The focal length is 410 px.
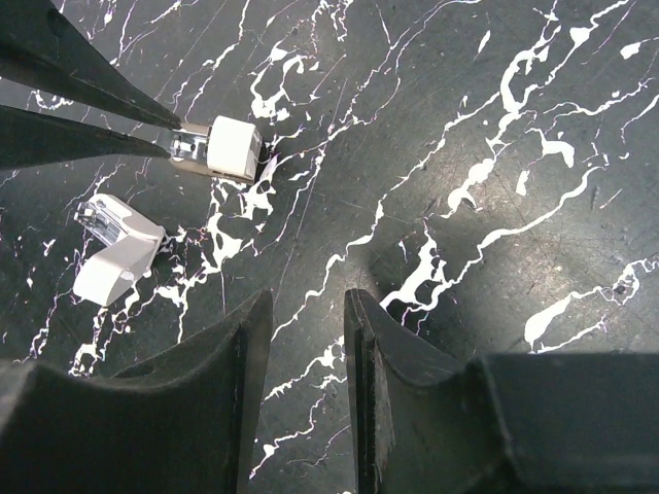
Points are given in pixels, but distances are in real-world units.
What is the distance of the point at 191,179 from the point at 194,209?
0.060 ft

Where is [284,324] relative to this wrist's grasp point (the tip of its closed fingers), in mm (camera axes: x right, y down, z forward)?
(-18, 25, 81)

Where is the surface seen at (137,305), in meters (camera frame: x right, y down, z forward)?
(-0.127, 0.036, 0.266)

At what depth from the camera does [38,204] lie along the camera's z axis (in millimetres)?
293

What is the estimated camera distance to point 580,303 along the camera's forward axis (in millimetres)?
180

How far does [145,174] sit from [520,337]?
237 millimetres

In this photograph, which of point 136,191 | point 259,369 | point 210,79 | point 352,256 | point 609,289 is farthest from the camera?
point 136,191

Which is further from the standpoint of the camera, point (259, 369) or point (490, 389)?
point (259, 369)

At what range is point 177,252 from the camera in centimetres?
25.3

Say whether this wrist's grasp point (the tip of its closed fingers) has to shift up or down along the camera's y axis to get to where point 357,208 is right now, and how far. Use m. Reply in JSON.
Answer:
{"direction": "up", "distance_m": 0.039}

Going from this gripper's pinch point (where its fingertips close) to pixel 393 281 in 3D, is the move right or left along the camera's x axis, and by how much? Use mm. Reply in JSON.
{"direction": "right", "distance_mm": 41}

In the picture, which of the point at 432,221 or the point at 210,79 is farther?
the point at 210,79

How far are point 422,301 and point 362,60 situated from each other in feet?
0.42

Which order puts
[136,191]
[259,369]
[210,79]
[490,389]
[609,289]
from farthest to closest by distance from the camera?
[136,191]
[210,79]
[609,289]
[259,369]
[490,389]

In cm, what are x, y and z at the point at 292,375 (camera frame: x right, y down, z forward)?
(-2.1, 7.1, 23.0)

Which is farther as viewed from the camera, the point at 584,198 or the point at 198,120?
the point at 198,120

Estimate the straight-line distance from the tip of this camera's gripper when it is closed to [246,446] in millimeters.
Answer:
56

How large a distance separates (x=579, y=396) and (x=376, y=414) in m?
0.06

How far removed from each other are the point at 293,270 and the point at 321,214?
1.37 inches

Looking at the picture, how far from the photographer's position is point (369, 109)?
209 mm

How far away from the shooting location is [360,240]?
0.699ft

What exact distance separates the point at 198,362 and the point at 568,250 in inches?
6.68

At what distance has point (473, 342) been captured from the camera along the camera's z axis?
0.644 ft

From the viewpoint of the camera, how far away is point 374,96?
8.17 inches

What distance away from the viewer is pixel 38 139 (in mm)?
127

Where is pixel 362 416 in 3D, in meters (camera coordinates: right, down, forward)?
(0.009, 0.045, 0.109)

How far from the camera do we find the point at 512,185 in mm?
188
